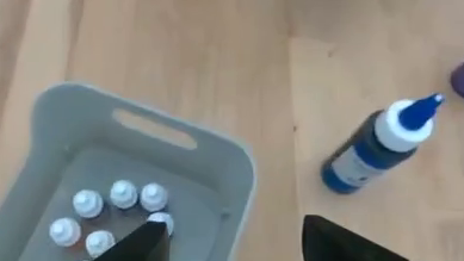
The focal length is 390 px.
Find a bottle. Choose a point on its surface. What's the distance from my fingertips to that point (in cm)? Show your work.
Where the fingertips would meet: pixel (237, 229), depth ~ 10.9 cm
Bottle: pixel (395, 128), depth ~ 21.0 cm
Forward = object depth - fingertip depth = 21.0 - 10.9 = 10.1 cm
Right of the fingertips ~ 9.6 cm
Down from the fingertips ~ -3.8 cm
Total distance = sqrt(forward**2 + right**2 + down**2) = sqrt(10.1**2 + 9.6**2 + (-3.8)**2) = 14.4 cm
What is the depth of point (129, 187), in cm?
26.2
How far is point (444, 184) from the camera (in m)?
0.29
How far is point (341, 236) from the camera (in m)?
0.09
